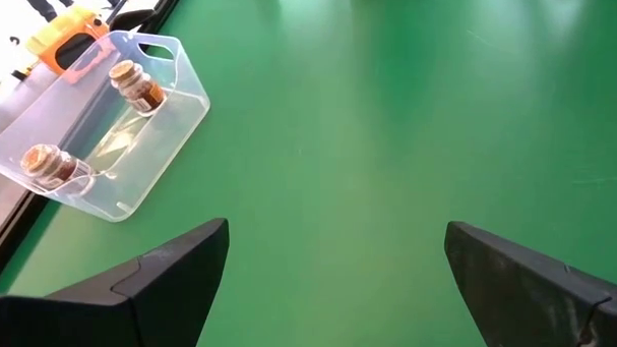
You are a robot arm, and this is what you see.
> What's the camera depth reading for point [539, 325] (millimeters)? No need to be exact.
68mm
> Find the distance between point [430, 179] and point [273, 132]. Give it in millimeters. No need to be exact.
163mm
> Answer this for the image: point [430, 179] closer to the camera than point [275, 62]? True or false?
true
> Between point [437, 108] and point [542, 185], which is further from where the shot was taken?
point [437, 108]
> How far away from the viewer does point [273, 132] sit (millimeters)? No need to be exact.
348mm
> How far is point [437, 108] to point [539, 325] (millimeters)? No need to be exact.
273mm
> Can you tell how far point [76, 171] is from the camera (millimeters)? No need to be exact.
354mm
